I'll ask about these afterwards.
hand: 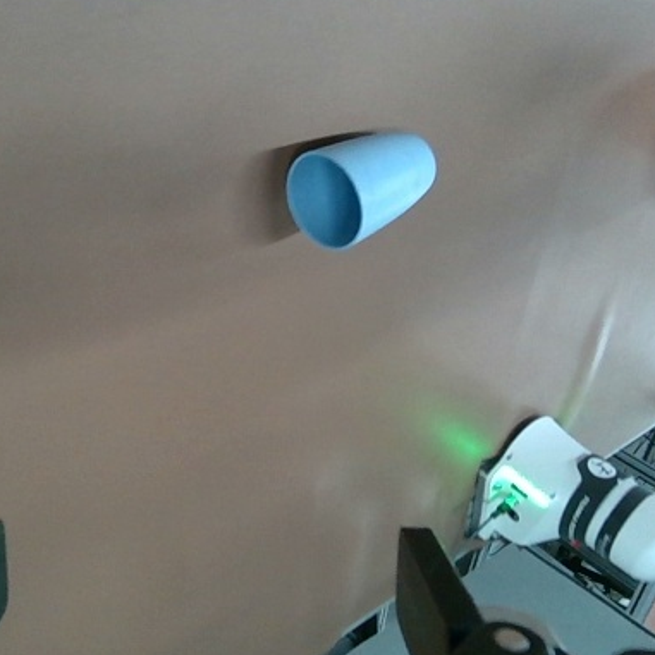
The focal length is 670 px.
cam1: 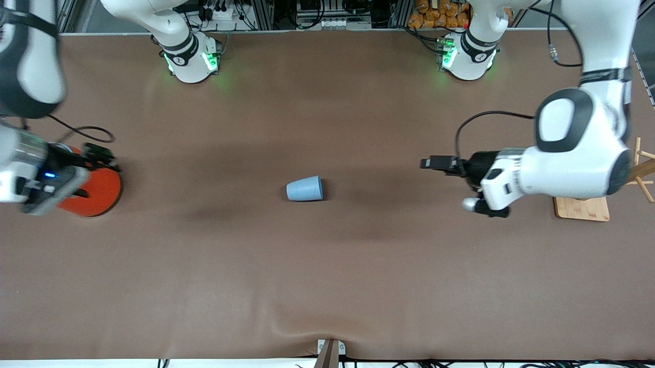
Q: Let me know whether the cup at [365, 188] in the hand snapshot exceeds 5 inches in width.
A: no
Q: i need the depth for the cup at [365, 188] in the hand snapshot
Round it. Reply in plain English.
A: The depth is 19 inches.
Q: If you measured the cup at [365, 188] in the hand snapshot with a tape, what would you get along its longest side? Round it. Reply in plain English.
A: Best guess, 5 inches.
